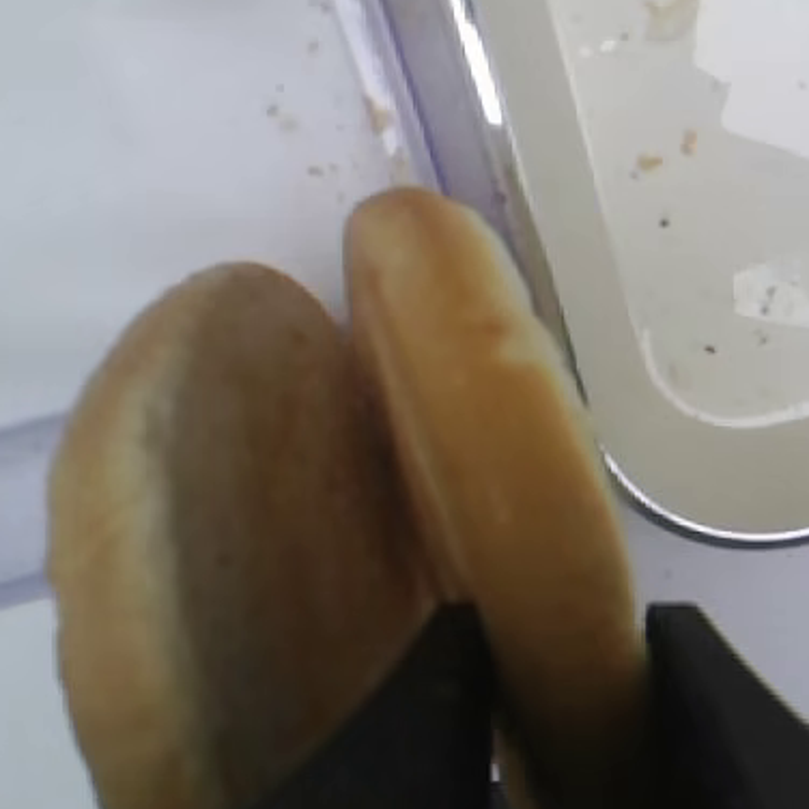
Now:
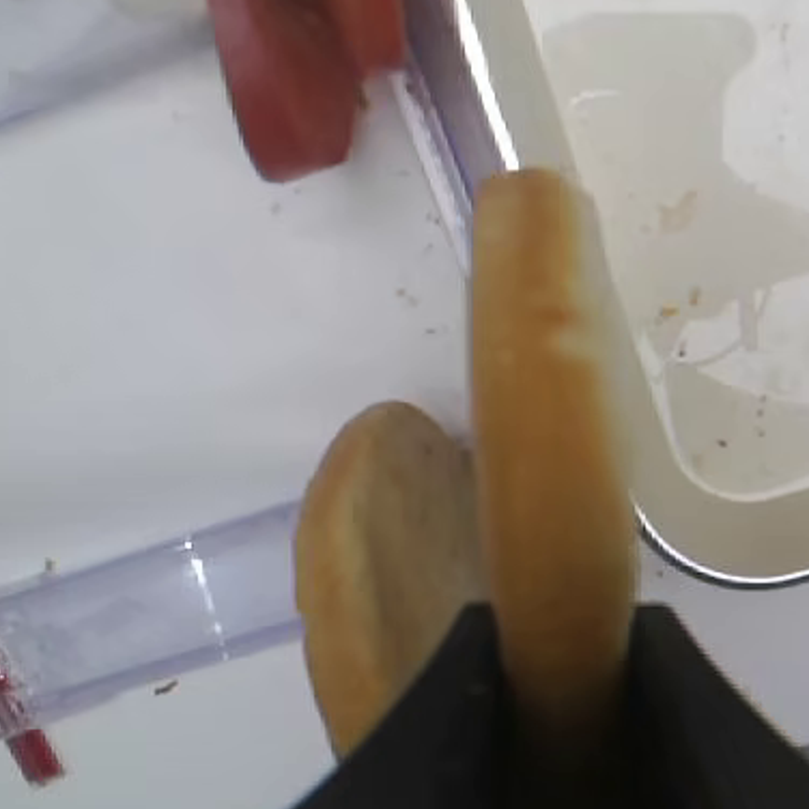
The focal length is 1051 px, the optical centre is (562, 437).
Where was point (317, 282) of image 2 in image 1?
[150, 88]
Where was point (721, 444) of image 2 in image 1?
[708, 350]
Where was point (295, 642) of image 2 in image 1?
hidden
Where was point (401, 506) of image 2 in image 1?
[240, 422]
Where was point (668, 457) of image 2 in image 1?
[635, 364]
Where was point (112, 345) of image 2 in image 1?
out of view
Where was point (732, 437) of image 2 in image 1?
[723, 342]
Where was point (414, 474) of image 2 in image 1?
[269, 373]
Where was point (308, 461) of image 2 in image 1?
hidden
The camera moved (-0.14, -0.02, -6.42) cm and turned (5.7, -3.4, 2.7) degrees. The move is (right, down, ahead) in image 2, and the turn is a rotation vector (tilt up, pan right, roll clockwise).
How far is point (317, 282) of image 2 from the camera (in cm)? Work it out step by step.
Same point in image 1: (150, 88)
Lens distortion: small
Corrected for the turn = (150, 88) rotated by (-5.7, 3.4, -2.7) degrees = (217, 224)
Parallax in x = 217 − 317 = -100 px
Pixels from centre = 217 − 562 = -345 px
Depth = (focal length × move right − pixels from centre × move ahead) ÷ parallax = (1051 × (-0.14) − (-345) × (-6.42)) ÷ (-100) = (-147.14 − 2214.9) ÷ (-100) = -2362.04 ÷ (-100) = 23.6 cm
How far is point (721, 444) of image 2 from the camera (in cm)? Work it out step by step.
Same point in image 1: (708, 350)
Lens distortion: small
Corrected for the turn = (708, 350) rotated by (-5.7, 3.4, -2.7) degrees = (770, 446)
Parallax in x = 770 − 721 = 49 px
Pixels from centre = 770 − 562 = 208 px
Depth = (focal length × move right − pixels from centre × move ahead) ÷ parallax = (1051 × (-0.14) − 208 × (-6.42)) ÷ 49 = (-147.14 − (-1335.36)) ÷ 49 = 1188.22 ÷ 49 = 24.2 cm
